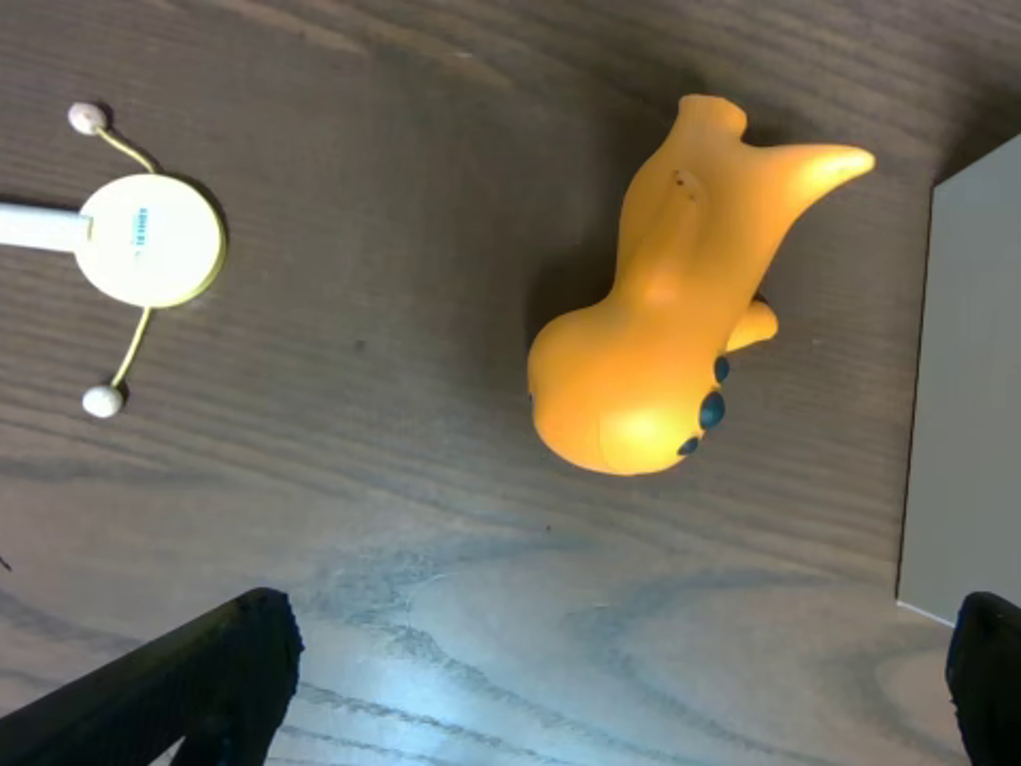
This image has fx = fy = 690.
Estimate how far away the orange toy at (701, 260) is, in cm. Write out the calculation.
Physical span ≈ 12.8 cm
Edge pixels: (577, 464), (769, 150)
Span in pixels = √((769 - 577)² + (464 - 150)²) = 368 px
Distance = focal length · physical span / span in pixels = 690 · 12.8 / 368 = 24.0 cm
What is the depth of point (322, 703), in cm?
26.1
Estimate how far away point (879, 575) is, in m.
0.294
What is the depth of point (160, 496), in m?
0.259
